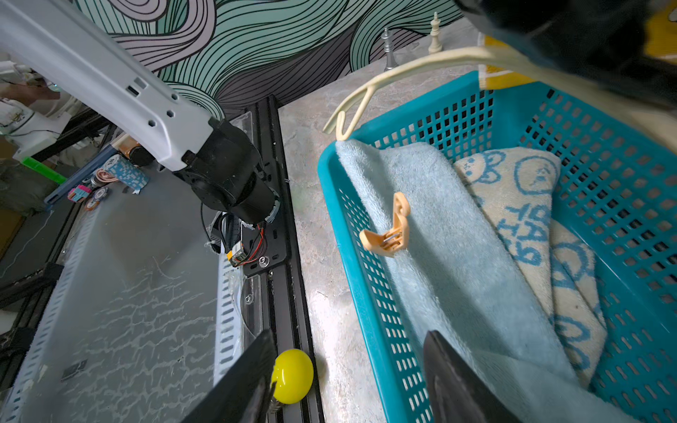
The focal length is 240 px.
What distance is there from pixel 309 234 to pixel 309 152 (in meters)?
0.158

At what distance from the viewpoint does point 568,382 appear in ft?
0.552

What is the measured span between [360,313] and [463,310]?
87mm

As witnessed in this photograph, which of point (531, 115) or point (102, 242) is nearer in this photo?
point (531, 115)

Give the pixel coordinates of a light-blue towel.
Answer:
[458, 256]

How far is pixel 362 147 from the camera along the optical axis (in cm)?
24.4

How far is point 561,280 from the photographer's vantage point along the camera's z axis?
207mm

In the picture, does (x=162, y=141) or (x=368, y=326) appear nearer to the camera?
(x=368, y=326)

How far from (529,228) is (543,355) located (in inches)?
3.83

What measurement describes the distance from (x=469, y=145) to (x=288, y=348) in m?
0.327

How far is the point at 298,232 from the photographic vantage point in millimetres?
361

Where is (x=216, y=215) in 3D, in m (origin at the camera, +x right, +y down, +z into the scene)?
(-0.229, 0.011, 0.423)

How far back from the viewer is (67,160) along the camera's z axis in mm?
793

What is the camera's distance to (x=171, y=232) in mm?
446

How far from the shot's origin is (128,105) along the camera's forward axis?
0.700 feet

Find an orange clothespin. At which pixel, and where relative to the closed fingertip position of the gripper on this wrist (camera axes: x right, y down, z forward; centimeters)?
(403, 233), offset (3.9, -3.5, 6.7)

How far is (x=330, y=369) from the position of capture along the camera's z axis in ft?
0.857

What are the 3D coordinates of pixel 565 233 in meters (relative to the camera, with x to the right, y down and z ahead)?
(0.213, 0.022, 0.229)

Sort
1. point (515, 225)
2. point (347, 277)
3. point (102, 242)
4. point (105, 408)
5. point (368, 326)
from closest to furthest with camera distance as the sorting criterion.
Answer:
point (368, 326), point (347, 277), point (515, 225), point (105, 408), point (102, 242)
